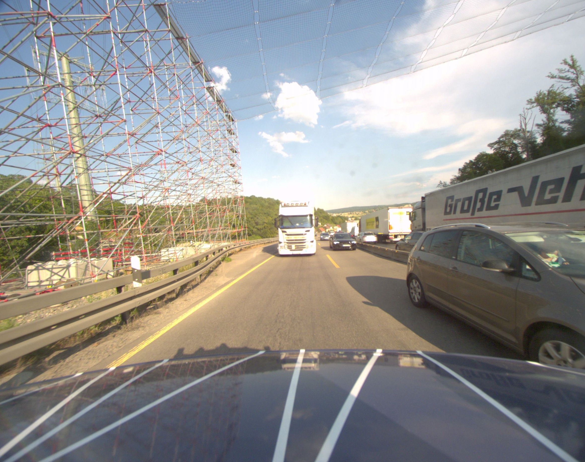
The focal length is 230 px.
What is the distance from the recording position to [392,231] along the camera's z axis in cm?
2342

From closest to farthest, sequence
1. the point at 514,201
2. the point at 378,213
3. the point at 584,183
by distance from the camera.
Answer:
the point at 584,183 < the point at 514,201 < the point at 378,213

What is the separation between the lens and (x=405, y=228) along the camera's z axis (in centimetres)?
2327

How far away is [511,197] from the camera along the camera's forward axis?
9045mm

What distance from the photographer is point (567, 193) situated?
701cm

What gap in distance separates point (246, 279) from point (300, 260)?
17.9 ft

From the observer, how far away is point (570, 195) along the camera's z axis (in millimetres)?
6964

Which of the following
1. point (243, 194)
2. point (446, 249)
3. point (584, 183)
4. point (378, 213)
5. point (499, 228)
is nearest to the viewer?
point (446, 249)

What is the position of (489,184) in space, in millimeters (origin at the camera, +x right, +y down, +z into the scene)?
(9159, -2171, 10170)

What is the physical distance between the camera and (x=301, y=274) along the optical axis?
9158mm

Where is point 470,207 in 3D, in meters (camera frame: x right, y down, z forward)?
(9.31, -1.22, 11.43)

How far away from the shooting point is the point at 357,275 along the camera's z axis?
27.1 ft

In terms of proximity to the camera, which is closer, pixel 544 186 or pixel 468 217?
pixel 544 186

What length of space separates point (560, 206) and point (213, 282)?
12187 mm

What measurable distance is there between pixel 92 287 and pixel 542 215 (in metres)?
17.0

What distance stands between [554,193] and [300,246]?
11.2 m

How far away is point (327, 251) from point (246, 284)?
1237cm

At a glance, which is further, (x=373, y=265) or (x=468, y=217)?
(x=468, y=217)

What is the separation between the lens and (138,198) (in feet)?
48.9

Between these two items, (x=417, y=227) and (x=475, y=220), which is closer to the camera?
(x=475, y=220)

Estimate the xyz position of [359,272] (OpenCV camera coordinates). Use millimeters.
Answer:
(2703, 1672, 8963)

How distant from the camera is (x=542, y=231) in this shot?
7.83 metres

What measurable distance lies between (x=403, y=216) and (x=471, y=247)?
822 inches
